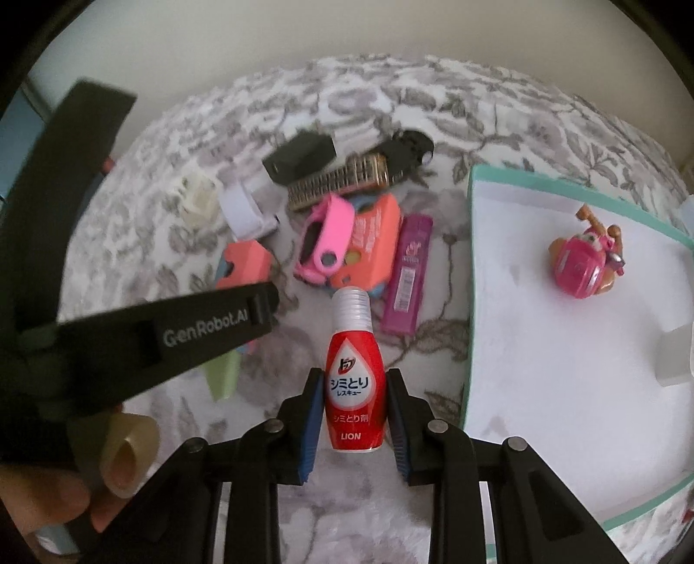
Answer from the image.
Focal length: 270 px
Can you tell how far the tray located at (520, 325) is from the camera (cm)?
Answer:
approx. 13.6 cm
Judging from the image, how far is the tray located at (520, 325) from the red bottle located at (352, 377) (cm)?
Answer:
approx. 10.5 cm
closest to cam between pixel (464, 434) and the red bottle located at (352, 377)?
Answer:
pixel (464, 434)
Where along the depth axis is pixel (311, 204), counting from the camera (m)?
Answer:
approx. 0.182 m
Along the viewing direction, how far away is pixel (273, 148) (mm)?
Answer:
approx. 238 mm
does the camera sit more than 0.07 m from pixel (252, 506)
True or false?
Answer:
false
